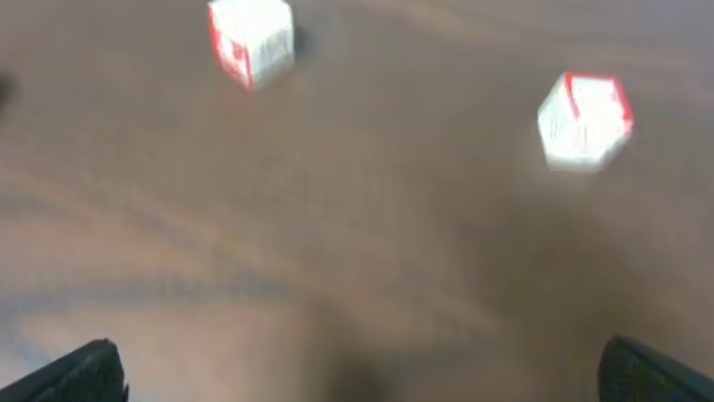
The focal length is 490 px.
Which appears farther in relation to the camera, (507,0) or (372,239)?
(507,0)

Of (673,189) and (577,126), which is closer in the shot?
(577,126)

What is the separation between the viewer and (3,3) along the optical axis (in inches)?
10.25

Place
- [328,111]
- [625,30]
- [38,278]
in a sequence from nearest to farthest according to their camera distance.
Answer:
[38,278], [328,111], [625,30]

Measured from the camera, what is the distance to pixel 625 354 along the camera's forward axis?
8.6cm

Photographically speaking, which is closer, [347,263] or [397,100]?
[347,263]

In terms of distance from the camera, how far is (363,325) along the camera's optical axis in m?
0.20

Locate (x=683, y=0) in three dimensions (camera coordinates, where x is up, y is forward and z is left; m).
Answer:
(0.137, 0.335, -0.224)

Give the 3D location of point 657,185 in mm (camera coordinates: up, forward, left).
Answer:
(8, 253, -155)

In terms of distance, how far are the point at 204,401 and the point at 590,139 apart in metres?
0.21

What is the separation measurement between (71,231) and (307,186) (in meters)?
0.10

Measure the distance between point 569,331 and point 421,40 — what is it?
175mm

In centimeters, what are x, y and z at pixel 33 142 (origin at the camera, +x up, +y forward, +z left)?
(2.7, 22.2, 14.9)

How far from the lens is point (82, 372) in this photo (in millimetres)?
84

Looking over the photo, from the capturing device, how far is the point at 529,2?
1.026 feet

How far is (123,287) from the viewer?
195 millimetres

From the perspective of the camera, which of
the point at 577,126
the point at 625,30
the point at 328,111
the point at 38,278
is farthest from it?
the point at 625,30

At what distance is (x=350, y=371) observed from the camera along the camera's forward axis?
0.19 meters

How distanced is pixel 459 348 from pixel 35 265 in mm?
175

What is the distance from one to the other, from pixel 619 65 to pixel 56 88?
1.025ft

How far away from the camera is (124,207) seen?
212 mm

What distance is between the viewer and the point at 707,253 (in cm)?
23.6

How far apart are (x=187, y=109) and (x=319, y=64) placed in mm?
74
